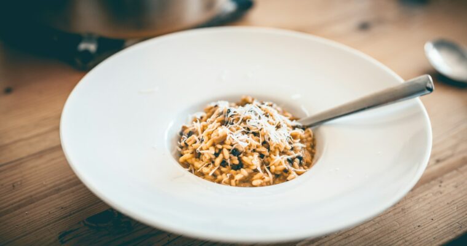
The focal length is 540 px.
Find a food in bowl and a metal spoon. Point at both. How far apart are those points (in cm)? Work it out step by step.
Food in bowl: pixel (245, 144), depth ≈ 39.3 cm
Metal spoon: pixel (375, 100), depth ≈ 40.5 cm
Difference across the image ≈ 10.4 cm
Depth difference = 40.5 − 39.3 = 1.2 cm
Straight-line distance = √(difference across the image² + depth difference²) = √(10.4² + 1.2²) = 10.5 cm
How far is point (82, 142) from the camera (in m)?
0.367
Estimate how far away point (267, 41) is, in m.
0.497
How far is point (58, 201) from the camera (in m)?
0.389
